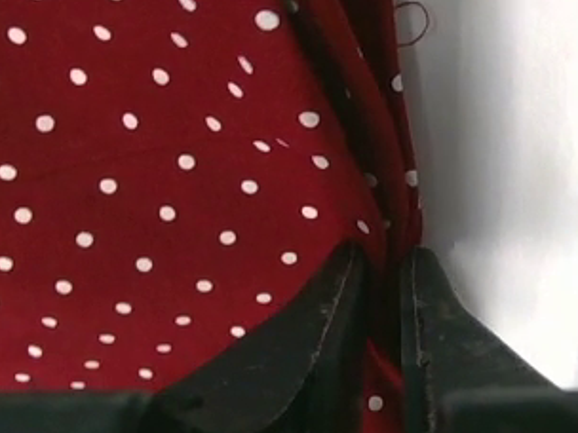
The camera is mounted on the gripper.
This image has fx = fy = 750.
1. What's the depth of point x=267, y=373 in this frame?
(a) 0.01m (b) 0.09m (c) 0.04m (d) 0.02m
b
2. How far away does point x=556, y=84 sit from the point where this was shot?
(a) 0.13m (b) 0.20m
a
3. Tell me how far into the scene point x=291, y=14 sits, measured from the camera.
(a) 0.26m (b) 0.12m
b
4. Depth to point x=244, y=266, please.
(a) 0.08m (b) 0.15m
b
5. Tell me how far it is between point x=552, y=122 and point x=124, y=411.
(a) 0.19m (b) 0.12m
b
